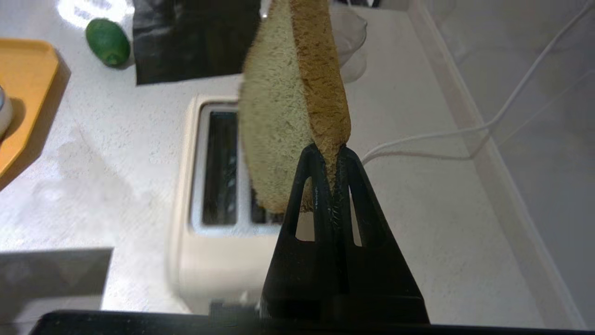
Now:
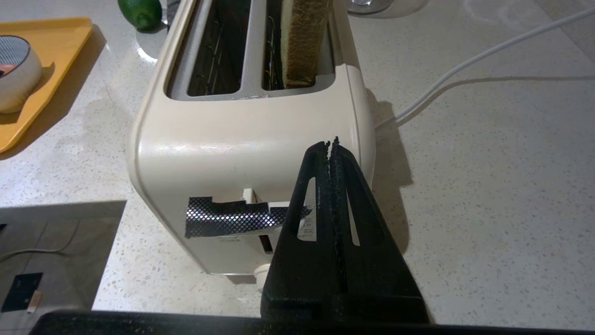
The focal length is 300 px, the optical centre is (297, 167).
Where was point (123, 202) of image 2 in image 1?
[110, 250]
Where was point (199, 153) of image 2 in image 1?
[217, 273]
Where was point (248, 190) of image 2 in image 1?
[245, 292]
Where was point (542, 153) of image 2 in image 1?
[424, 216]
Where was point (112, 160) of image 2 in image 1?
[95, 208]
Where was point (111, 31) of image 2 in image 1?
[75, 60]
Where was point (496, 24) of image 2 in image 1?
[411, 101]
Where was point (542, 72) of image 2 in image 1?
[434, 148]
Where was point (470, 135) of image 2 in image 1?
[381, 199]
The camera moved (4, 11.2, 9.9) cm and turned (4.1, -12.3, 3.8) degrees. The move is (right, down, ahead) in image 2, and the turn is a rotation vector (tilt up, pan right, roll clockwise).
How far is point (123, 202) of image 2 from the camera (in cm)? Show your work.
In image 1: (110, 250)
Lens distortion: small
Without the rotation = (110, 250) rotated by (-4.1, 12.3, -3.8) degrees = (193, 274)
Shift in y = 274 - 202 = 72 px
Pixels from centre = 274 - 167 = 107 px
Depth = (focal length * move down - pixels from centre * move ahead) / shift = (300 * 11.2 - 107 * 9.9) / 72 = (3360 - 1059.3) / 72 = 2300.7 / 72 = 32.0 cm
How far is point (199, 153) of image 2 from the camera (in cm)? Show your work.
In image 1: (217, 273)
Lens distortion: small
Without the rotation = (217, 273) rotated by (-4.1, 12.3, -3.8) degrees = (290, 297)
Shift in y = 297 - 153 = 144 px
Pixels from centre = 297 - 167 = 130 px
Depth = (focal length * move down - pixels from centre * move ahead) / shift = (300 * 11.2 - 130 * 9.9) / 144 = (3360 - 1287) / 144 = 2073 / 144 = 14.4 cm
